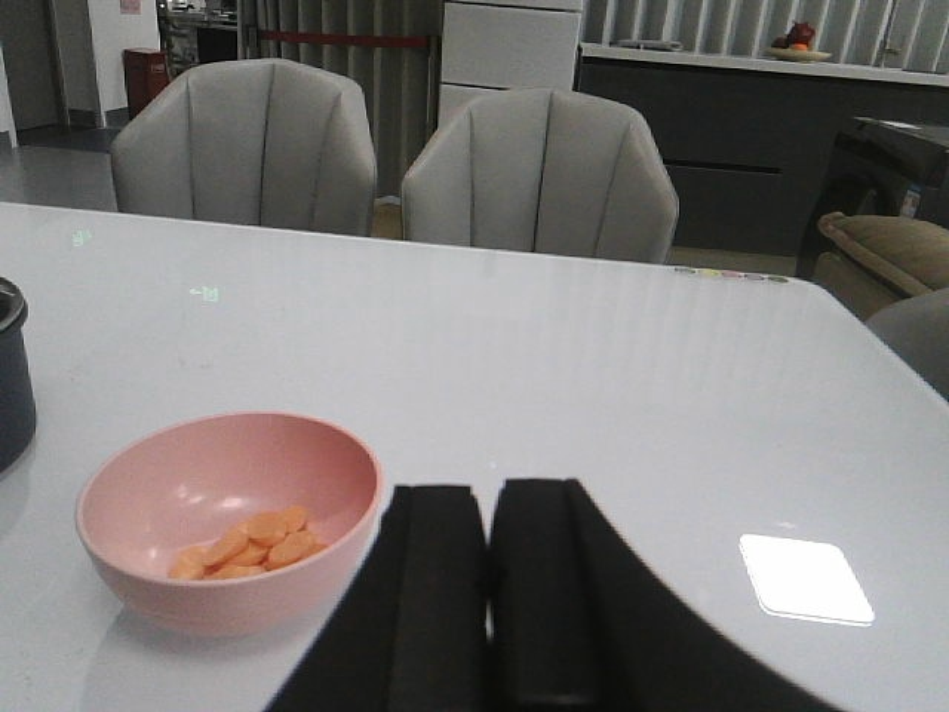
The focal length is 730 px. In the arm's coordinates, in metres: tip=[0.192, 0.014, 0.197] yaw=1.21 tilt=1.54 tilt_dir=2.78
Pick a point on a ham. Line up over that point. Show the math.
Ham: at (248, 543)
Going straight down, the gripper lands at: (489, 539)
Gap right in the picture: about -0.112 m
Gap up in the picture: about 0.204 m
Picture right, in the arm's axes = (cos(yaw), sin(yaw)) = (cos(1.21), sin(1.21)) = (0.353, 0.936)
Picture up, in the arm's axes = (-sin(yaw), cos(yaw)) = (-0.936, 0.353)
Move = gap right * picture right + gap up * picture up = -0.112 * (0.353, 0.936) + 0.204 * (-0.936, 0.353) = (-0.230, -0.033) m
Target = tip + move = (0.192, 0.014) + (-0.230, -0.033) = (-0.038, -0.019) m
Length of the move = sqrt((-0.230)^2 + (-0.033)^2) = 0.232 m
Already lined up (within 0.02 m)? 0.232 >= 0.02, so no
